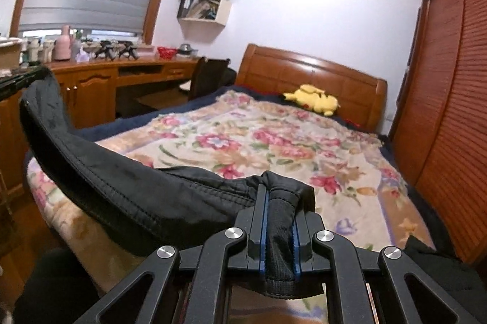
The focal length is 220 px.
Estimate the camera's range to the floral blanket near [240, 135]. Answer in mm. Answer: Around 1150 mm.
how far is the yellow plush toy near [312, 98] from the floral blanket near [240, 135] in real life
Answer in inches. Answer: Just about 36.6 in.
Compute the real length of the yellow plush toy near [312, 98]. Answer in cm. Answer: Probably 38.8 cm.
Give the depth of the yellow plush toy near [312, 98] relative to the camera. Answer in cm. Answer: Depth: 187.3 cm.
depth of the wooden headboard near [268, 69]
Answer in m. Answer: 2.130 m, roughly.
